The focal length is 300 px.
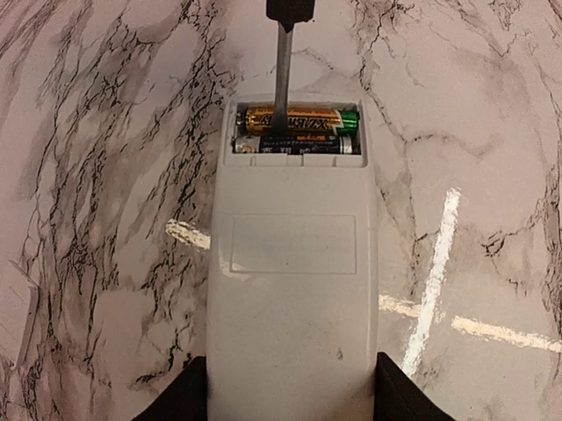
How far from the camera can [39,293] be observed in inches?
4.16

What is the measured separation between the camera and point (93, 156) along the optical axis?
0.12 m

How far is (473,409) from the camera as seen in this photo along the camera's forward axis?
0.292 ft

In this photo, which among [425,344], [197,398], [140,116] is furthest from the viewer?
[140,116]

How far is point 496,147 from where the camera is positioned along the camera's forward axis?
11.2 centimetres

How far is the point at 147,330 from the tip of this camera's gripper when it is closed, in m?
0.06

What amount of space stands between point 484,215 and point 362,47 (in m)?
0.10

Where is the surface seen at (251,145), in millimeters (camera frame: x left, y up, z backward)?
(12, 25, -103)

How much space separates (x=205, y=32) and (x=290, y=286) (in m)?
0.13

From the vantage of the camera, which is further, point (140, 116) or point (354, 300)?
point (140, 116)

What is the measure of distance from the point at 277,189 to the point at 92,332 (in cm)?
9.9

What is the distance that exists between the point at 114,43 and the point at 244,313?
16.7cm

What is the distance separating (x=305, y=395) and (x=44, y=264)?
13.0cm

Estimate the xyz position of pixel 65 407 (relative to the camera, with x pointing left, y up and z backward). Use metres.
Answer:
(0.105, -0.091, -0.094)

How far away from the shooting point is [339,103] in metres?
0.10

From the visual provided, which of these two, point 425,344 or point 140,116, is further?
point 140,116

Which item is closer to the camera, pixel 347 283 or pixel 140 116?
pixel 347 283

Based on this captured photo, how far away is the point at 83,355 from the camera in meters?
0.10

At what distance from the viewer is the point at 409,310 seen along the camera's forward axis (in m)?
0.10

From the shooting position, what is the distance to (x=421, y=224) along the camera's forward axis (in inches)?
4.20

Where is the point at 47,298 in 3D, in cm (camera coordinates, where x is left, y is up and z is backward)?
(11.3, -3.9, -10.5)

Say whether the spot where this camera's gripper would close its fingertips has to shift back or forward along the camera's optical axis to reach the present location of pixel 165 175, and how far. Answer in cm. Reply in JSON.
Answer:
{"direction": "forward", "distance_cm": 2.2}

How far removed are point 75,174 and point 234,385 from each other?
0.388 ft

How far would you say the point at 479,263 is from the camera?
4.03 inches

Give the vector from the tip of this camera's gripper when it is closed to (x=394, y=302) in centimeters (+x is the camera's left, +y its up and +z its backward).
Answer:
(-3.9, 2.2, -0.8)

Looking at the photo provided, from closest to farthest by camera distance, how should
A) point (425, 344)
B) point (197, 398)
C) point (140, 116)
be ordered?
1. point (197, 398)
2. point (425, 344)
3. point (140, 116)

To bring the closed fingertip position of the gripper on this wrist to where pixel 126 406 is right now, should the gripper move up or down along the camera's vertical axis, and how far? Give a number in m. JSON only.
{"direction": "down", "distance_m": 0.027}
